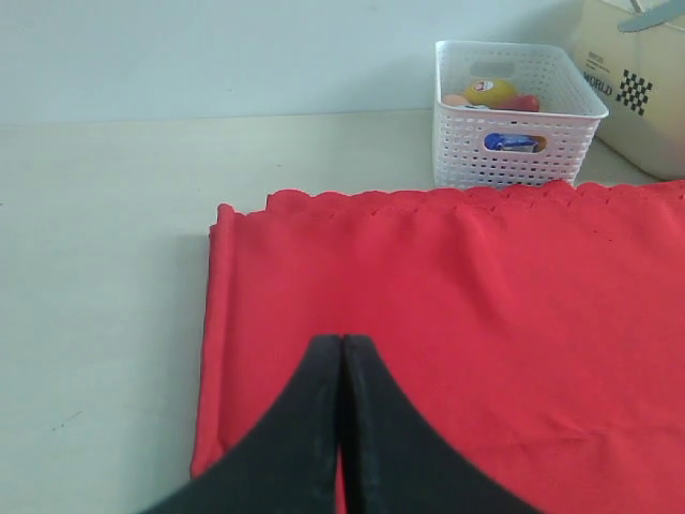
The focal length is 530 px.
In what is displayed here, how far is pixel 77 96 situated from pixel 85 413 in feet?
1.410

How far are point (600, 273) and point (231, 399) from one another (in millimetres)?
284

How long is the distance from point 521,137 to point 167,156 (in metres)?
0.359

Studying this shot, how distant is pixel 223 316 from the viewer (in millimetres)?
348

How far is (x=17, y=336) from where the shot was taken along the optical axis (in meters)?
0.354

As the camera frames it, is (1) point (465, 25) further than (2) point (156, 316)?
Yes

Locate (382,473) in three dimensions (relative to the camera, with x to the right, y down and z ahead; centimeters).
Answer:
(0.5, 3.0, 6.6)

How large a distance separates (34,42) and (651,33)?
61.2 cm

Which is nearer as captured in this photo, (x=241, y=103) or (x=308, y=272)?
(x=308, y=272)

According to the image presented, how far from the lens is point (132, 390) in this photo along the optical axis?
12.58 inches

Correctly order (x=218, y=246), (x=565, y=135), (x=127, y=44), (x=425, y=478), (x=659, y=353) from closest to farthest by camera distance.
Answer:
(x=425, y=478) < (x=659, y=353) < (x=218, y=246) < (x=565, y=135) < (x=127, y=44)

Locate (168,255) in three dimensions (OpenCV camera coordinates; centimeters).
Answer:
(-13.9, 1.8, 42.6)

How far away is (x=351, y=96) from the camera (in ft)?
2.161

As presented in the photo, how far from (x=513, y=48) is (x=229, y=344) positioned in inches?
19.00

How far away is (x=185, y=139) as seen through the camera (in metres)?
0.600

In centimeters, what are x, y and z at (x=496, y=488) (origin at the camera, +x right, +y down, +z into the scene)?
(1.9, 3.1, 6.4)

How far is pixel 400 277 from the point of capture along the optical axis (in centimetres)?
39.2

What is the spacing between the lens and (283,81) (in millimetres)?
634

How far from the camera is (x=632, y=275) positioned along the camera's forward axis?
399 mm

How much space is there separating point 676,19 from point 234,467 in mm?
543

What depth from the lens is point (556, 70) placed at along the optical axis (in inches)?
23.38

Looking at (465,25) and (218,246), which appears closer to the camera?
(218,246)

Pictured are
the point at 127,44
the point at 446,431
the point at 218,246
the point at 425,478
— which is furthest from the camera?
the point at 127,44
